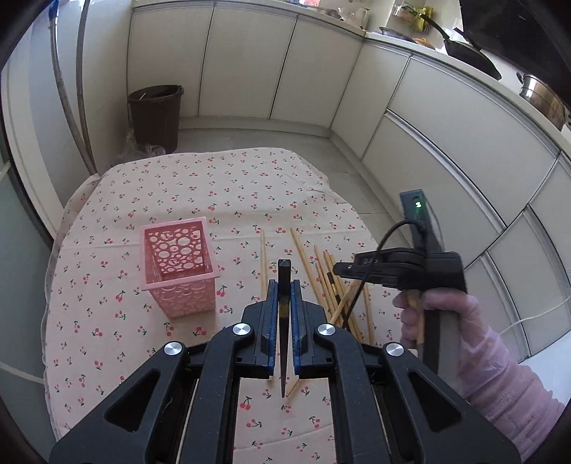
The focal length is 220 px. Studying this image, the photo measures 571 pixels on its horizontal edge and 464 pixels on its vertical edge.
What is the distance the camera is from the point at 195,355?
6.5cm

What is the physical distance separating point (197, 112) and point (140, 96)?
1.137ft

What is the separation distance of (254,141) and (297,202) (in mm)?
807

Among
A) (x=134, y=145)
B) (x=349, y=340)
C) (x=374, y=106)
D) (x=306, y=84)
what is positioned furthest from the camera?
(x=306, y=84)

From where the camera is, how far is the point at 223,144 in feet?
3.31

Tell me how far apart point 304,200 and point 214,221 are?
18.2 cm

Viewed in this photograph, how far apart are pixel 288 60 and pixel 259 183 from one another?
88.4cm

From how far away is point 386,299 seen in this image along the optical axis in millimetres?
337

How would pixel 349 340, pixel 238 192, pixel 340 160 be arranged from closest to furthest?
pixel 349 340 < pixel 238 192 < pixel 340 160

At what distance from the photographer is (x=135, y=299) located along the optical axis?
23.7 centimetres

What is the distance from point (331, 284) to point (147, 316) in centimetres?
27.2

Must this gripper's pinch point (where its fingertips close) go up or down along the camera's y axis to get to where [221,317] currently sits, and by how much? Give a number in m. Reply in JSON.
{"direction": "down", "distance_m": 0.074}

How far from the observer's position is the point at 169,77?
2.464 feet

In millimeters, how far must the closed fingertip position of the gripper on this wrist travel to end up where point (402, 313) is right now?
145

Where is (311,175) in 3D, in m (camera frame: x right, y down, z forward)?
(0.059, -0.135, 0.500)

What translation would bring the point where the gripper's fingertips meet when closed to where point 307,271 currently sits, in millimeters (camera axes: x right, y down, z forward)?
(35, 25, 207)

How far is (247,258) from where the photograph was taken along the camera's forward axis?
32.9 cm

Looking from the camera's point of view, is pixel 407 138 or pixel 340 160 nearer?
pixel 407 138

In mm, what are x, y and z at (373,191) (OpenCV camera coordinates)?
(450, -214, 1047)

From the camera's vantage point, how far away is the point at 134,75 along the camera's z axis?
66.0 centimetres

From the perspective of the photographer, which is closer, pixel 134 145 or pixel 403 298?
pixel 403 298

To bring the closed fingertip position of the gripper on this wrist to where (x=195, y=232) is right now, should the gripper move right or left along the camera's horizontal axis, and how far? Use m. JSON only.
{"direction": "left", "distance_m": 0.102}

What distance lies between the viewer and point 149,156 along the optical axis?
0.73 meters

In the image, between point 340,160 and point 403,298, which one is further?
point 340,160

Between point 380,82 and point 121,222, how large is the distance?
1142 mm

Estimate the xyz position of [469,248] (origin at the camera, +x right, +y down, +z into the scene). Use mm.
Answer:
(618, 53, 545)

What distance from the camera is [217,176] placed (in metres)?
0.42
